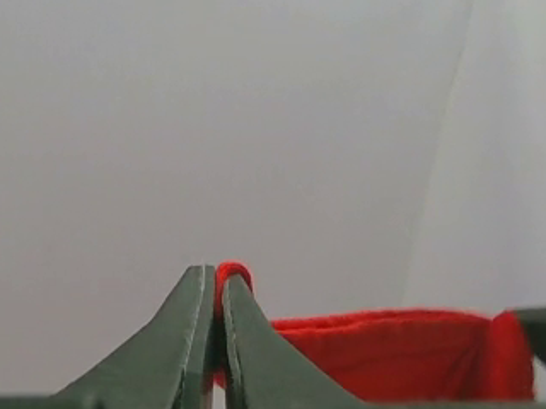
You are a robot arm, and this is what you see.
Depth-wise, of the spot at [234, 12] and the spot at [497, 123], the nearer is the spot at [234, 12].
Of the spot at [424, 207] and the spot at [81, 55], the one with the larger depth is the spot at [424, 207].
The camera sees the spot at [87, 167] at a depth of 26 in.
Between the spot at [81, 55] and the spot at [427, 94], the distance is 19 in.
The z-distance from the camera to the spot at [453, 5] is 35 in.
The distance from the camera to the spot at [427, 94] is 36 in.
